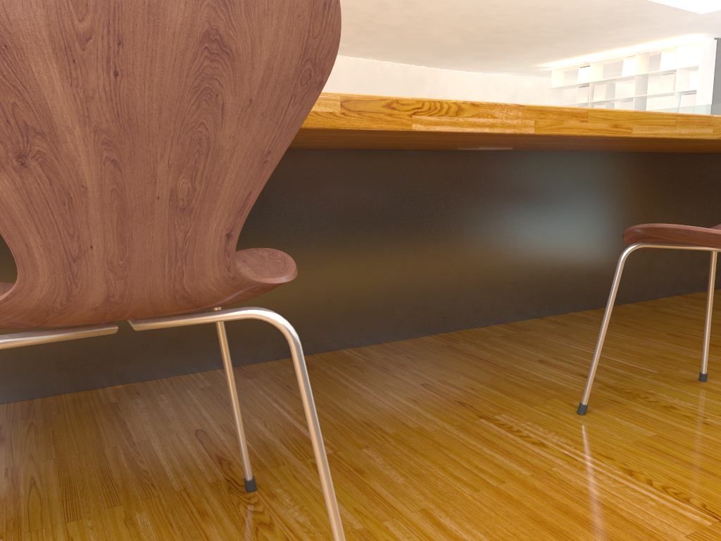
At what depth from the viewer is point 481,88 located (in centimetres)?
1221

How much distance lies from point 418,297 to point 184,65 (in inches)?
55.6

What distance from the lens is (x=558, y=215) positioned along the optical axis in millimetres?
2097

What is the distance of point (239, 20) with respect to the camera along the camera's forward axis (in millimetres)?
527

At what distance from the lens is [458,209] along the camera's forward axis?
1891 millimetres

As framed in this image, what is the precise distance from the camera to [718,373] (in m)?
1.54

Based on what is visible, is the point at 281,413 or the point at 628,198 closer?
the point at 281,413

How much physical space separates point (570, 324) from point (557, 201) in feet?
1.35

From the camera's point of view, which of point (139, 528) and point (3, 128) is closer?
point (3, 128)

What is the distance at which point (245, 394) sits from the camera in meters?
1.42

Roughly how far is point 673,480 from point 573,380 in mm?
483

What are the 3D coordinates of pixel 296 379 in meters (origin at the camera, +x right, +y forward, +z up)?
(-0.16, 1.52, -0.26)

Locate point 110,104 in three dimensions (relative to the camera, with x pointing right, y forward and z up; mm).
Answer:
(-197, 493, 131)

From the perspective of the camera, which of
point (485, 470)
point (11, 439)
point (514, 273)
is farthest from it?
point (514, 273)

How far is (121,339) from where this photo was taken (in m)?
1.47

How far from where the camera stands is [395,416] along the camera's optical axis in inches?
50.5

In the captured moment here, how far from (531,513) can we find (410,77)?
11204 millimetres

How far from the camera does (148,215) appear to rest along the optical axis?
1.76 ft

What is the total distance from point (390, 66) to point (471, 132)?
10760 millimetres

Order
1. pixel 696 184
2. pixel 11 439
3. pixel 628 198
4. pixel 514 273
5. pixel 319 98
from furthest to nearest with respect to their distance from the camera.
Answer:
pixel 696 184, pixel 628 198, pixel 514 273, pixel 11 439, pixel 319 98

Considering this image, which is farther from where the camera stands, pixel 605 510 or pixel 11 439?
pixel 11 439

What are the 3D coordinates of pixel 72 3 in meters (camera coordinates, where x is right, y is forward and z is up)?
(-0.21, 0.46, 0.20)

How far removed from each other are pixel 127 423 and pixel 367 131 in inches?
30.7
